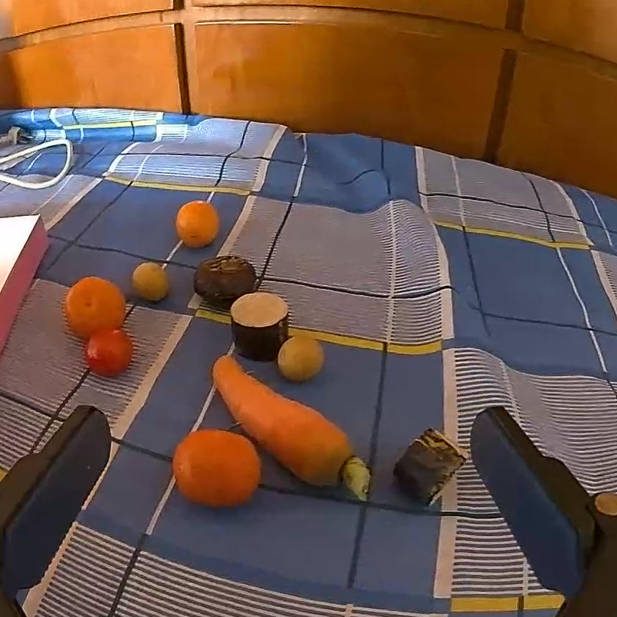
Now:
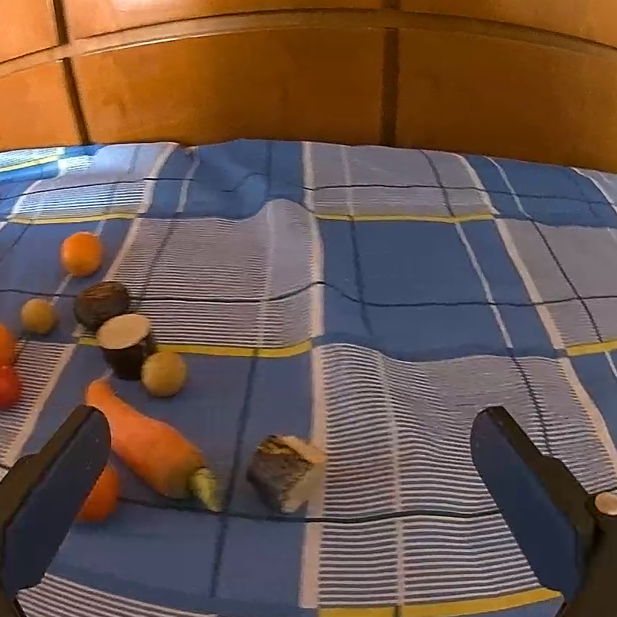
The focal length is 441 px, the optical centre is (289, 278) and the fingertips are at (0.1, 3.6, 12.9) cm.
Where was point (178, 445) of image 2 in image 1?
[329, 431]
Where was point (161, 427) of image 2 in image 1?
[312, 412]
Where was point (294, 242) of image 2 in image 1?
[418, 244]
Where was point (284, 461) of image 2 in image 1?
[439, 455]
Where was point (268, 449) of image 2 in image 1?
[425, 442]
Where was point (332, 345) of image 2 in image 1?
[464, 349]
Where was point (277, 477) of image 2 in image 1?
[430, 469]
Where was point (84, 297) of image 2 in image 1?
[207, 268]
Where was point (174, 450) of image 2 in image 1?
[330, 437]
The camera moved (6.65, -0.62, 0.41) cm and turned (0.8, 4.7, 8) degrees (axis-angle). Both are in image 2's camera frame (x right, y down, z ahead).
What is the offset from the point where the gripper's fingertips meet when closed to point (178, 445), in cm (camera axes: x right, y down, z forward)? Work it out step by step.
In image 1: (329, 431)
Lens distortion: too large to triangulate
Depth by eye ~ 19.3 cm
Right of the camera ~ -5.2 cm
Down from the camera ~ 7.9 cm
From the fingertips = (right, down, depth) - fingertips = (-5.2, 7.9, 19.3) - (0.1, 3.6, 12.9) = (-5.3, 4.3, 6.4) cm
Would closing now pinch that exact spot? no
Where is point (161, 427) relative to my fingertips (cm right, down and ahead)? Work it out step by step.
In image 1: (312, 412)
Lens distortion: too large to triangulate
Depth by eye ~ 20.2 cm
Right of the camera ~ -6.3 cm
Down from the camera ~ 7.3 cm
From the fingertips = (right, down, depth) - fingertips = (-6.3, 7.3, 20.2) - (0.1, 3.6, 12.9) = (-6.4, 3.7, 7.3) cm
Would closing now pinch that exact spot? no
